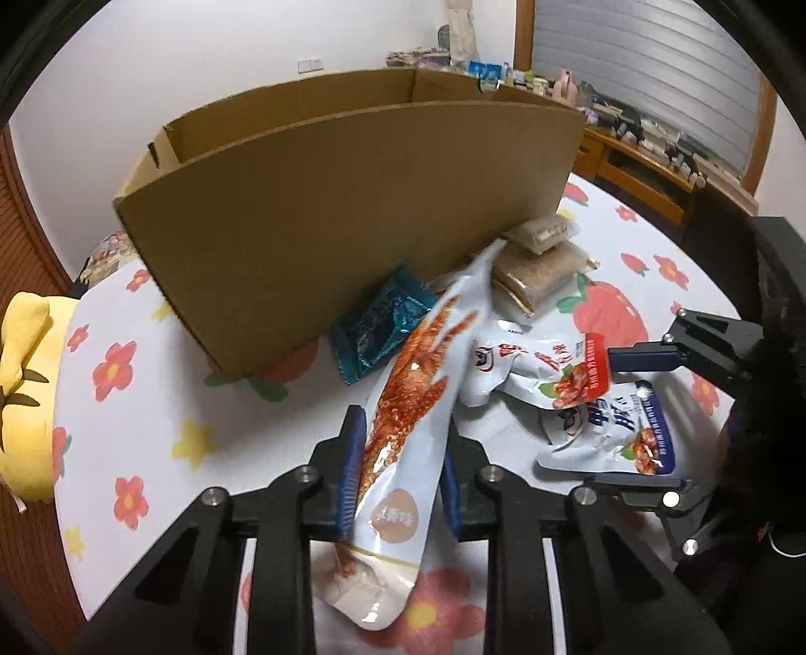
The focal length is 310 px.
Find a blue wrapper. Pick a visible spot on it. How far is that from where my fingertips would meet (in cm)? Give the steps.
Where the fingertips would meet: pixel (400, 415), depth: about 13.1 cm
Blue wrapper: pixel (365, 339), depth: about 16.7 cm
Forward = object depth - fingertip depth = 16.7 - 13.1 = 3.6 cm
Right of the fingertips: about -1.9 cm
Down from the fingertips: about -3.2 cm
Distance = sqrt(forward^2 + right^2 + down^2) = sqrt(3.6^2 + (-1.9)^2 + (-3.2)^2) = 5.2 cm
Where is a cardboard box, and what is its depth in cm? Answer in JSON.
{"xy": [267, 210], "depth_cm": 10.4}
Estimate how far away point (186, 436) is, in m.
0.138
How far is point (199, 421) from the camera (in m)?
0.144
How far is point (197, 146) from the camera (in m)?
0.215
